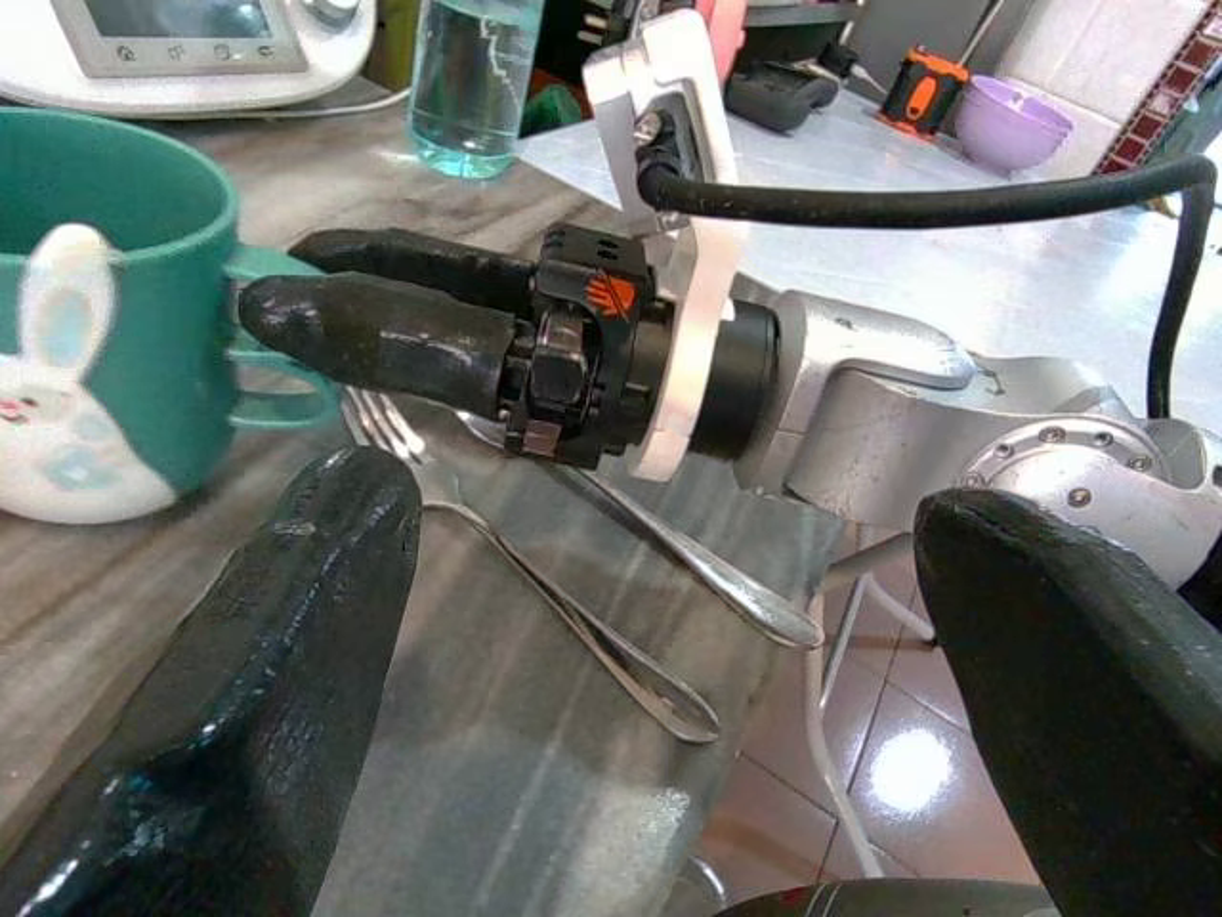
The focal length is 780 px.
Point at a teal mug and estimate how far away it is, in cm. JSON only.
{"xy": [125, 405], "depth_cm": 18.7}
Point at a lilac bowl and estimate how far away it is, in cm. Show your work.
Location: (1007, 128)
Edge pixels: (962, 107), (1052, 152)
Size in pixels = √((1052 − 962)² + (152 − 107)²) = 101 px
Physical size ≈ 11.9 cm
Depth = focal length × physical size / size in pixels = 780 × 11.9 / 101 = 91.9 cm
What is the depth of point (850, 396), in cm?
20.0
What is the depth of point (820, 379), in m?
0.198
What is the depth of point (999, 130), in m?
0.918
